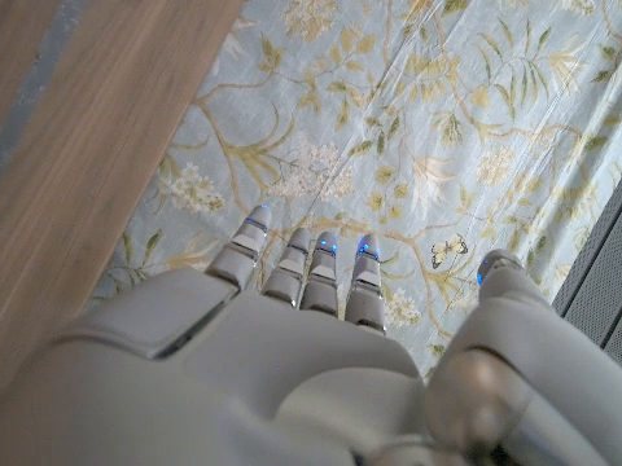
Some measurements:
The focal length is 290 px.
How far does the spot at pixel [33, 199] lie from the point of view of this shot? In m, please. The spot at pixel [33, 199] sits about 0.294m away.
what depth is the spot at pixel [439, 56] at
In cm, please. It's 51.3cm away.
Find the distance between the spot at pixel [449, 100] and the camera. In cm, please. I'd estimate 52.3cm.
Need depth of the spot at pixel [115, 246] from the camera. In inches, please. Looks like 19.7in.
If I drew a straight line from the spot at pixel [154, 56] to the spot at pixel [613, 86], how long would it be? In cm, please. My estimate is 83.9cm.
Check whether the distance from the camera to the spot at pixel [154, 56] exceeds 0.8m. No
